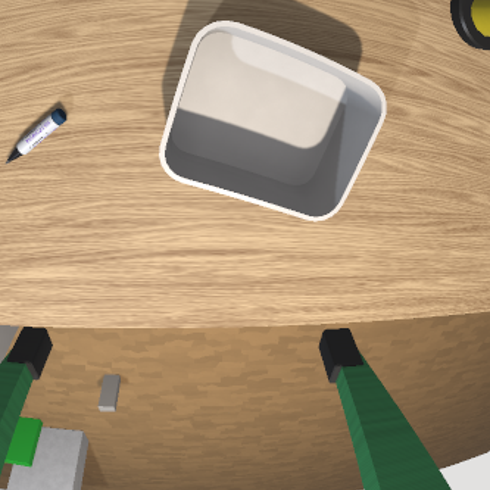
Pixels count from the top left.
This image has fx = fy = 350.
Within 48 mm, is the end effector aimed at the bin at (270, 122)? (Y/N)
N

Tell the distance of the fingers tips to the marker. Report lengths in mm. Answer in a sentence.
The gap from the gripper tips to the marker is around 322 mm.

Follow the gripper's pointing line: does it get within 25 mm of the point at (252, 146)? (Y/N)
N

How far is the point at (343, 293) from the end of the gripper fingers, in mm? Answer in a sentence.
From the end effector fingertips to the point at (343, 293) it is 427 mm.

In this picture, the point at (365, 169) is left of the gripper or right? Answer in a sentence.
For alignment with the point at (365, 169), the direction of travel is right.

